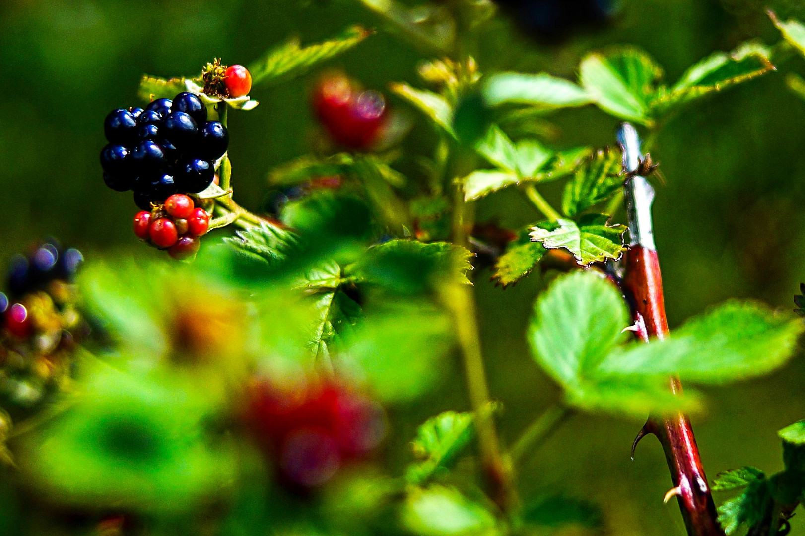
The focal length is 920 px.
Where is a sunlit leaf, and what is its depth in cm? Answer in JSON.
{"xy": [302, 55], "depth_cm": 14.6}
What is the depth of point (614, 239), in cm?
12.8
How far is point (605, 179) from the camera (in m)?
0.133
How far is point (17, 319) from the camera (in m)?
0.178
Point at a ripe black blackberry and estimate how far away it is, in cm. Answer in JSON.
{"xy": [162, 148], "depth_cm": 12.8}
